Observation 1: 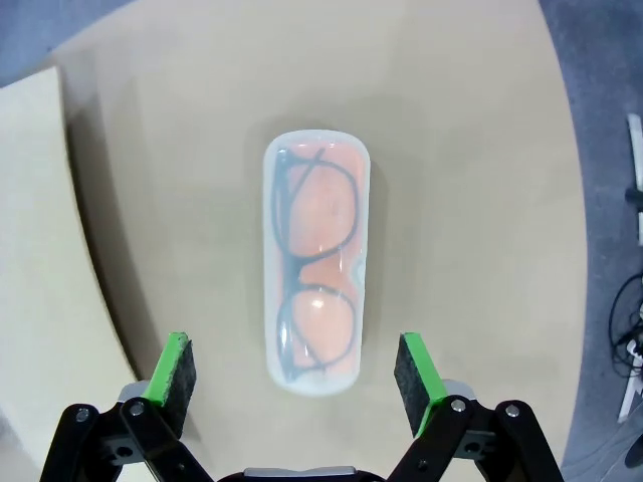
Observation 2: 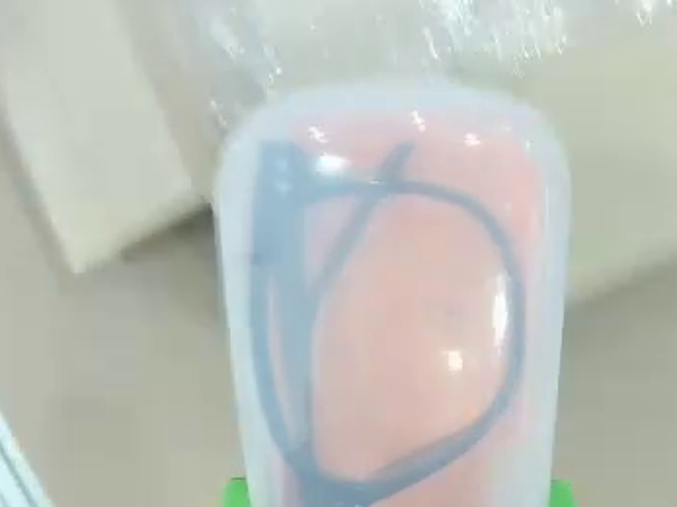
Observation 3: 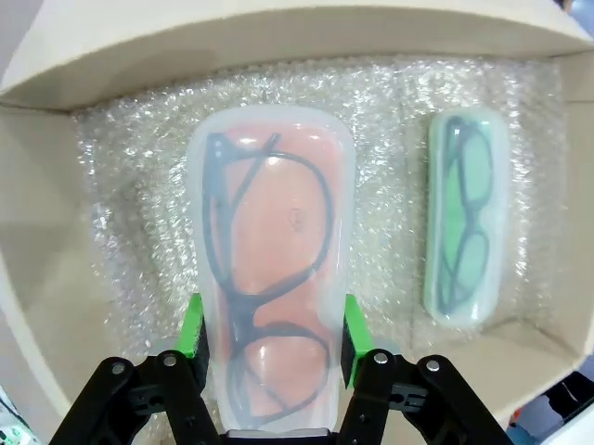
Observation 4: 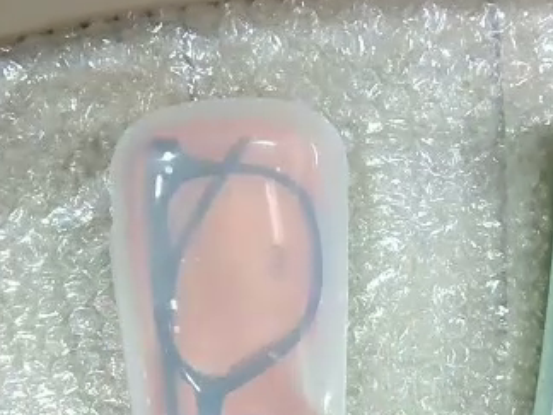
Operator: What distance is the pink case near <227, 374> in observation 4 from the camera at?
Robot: I'd say 0.182 m.
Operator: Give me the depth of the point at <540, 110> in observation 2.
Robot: Roughly 0.291 m.
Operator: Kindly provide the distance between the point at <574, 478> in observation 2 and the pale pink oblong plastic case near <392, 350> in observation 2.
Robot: I'd say 0.345 m.
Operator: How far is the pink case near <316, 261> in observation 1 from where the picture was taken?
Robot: The depth is 0.235 m.
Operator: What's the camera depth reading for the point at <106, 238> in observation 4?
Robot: That's 0.171 m.
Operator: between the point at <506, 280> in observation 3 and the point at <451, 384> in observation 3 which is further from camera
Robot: the point at <506, 280> in observation 3
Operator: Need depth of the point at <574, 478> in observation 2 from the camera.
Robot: Maybe 0.408 m.
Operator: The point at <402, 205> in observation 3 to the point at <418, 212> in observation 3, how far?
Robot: I'd say 0.014 m.
